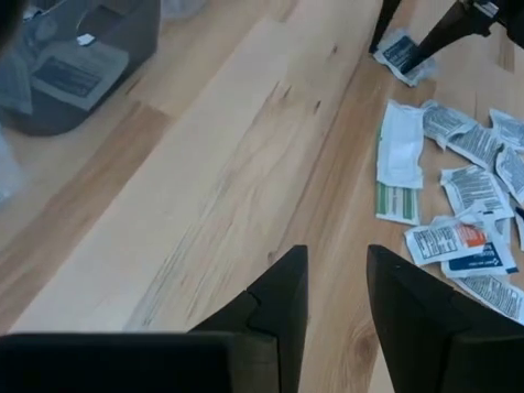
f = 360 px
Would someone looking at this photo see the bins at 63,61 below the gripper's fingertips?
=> no
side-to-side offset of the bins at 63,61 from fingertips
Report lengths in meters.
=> left: 0.146 m
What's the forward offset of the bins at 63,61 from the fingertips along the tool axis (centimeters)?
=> 11.4 cm
